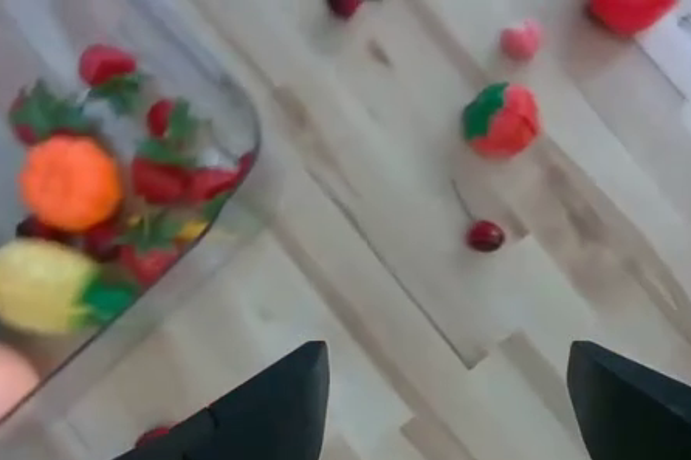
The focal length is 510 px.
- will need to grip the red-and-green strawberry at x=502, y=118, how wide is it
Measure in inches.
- 1.8 in
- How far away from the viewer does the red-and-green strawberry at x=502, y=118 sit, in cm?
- 29.3 cm
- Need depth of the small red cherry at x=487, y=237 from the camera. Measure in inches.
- 12.3 in
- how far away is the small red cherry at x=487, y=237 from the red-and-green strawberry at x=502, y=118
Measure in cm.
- 7.1 cm
